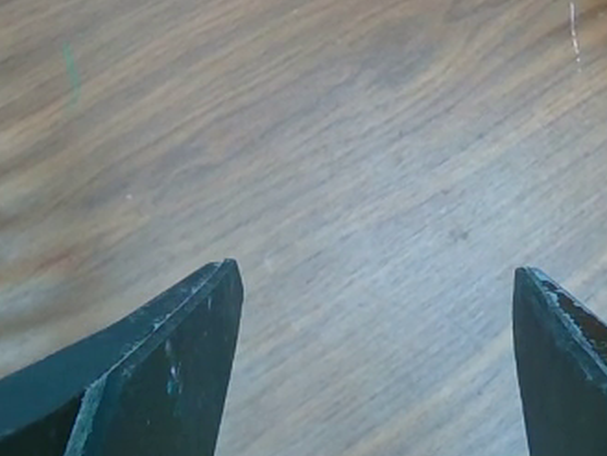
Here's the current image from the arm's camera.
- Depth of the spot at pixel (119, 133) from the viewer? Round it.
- 33 cm.
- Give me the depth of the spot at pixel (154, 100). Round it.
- 33 cm.
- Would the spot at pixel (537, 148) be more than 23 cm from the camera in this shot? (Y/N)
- Y.
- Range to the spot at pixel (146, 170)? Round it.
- 32 cm.
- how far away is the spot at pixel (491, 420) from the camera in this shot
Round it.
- 30 cm.
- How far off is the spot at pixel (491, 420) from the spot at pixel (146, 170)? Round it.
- 18 cm.
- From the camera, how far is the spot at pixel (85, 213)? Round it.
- 32 cm.
